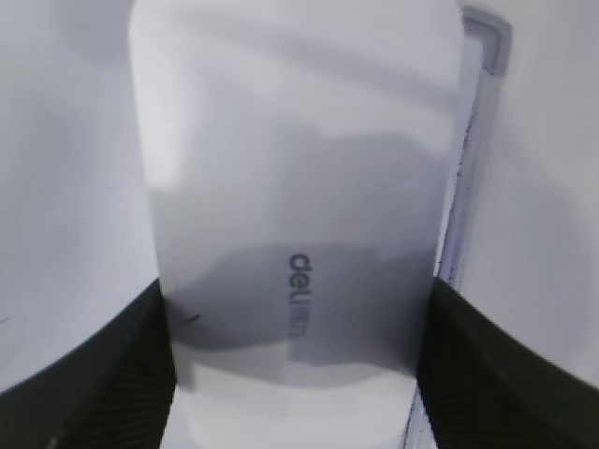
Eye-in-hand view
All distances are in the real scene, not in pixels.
the spot at pixel (242, 257) to the spot at pixel (562, 267) straight line ... 38.4 cm
the spot at pixel (474, 210) depth estimate ... 38.1 cm
depth difference (the spot at pixel (562, 267) farther than the spot at pixel (396, 298)) ... 29.4 cm
viewer distance to the spot at pixel (140, 379) ... 8.7 cm
depth at the spot at pixel (444, 29) ... 8.1 cm
distance between the spot at pixel (396, 298) and the spot at pixel (444, 29) ... 5.6 cm
line length the spot at pixel (474, 210) to the spot at pixel (140, 379) ... 34.3 cm
